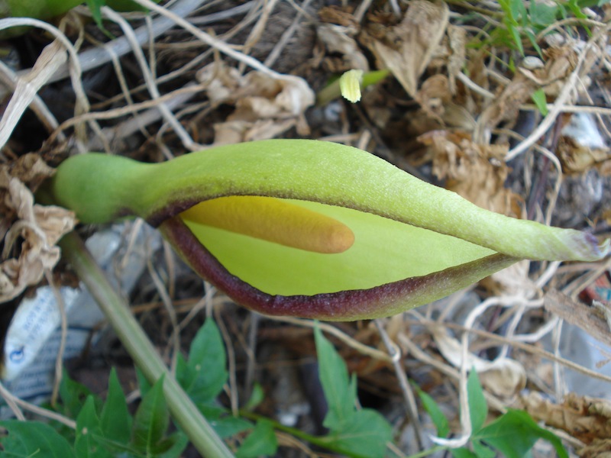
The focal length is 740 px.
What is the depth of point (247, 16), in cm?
32.1
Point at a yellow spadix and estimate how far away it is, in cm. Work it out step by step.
Location: (274, 223)
Opposite edges: (182, 212), (353, 238)
Size in the image = √((353 - 182)² + (238 - 212)²) = 173 px
True size ≈ 5.6 cm
Distance from the camera = focal length · true size / size in the image = 740 · 5.6 / 173 = 24.0 cm
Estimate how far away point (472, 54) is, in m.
0.33
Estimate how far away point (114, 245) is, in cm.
33.6
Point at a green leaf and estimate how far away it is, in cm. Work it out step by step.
Location: (334, 384)
Opposite edges: (318, 327), (342, 429)
Size in the image = √((342 - 318)² + (429 - 327)²) = 105 px
True size ≈ 4.2 cm
Distance from the camera = focal length · true size / size in the image = 740 · 4.2 / 105 = 29.6 cm
